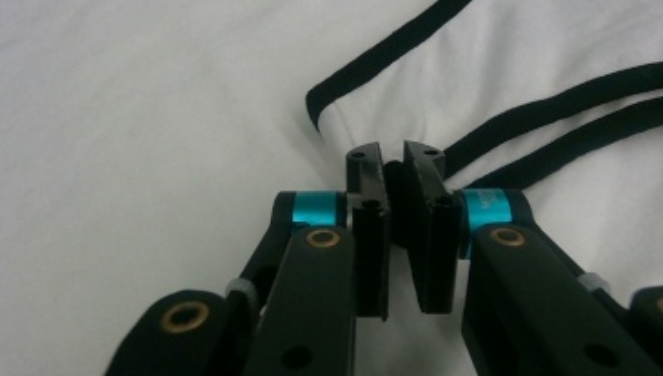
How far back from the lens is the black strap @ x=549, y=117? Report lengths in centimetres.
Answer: 12.4
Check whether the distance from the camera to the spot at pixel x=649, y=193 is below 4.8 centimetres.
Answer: No.
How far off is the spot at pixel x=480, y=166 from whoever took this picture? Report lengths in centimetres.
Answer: 11.7
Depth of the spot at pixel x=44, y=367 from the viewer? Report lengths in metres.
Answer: 0.094
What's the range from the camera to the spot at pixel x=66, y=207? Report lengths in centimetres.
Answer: 11.5
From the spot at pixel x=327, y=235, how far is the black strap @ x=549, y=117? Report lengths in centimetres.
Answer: 9.4
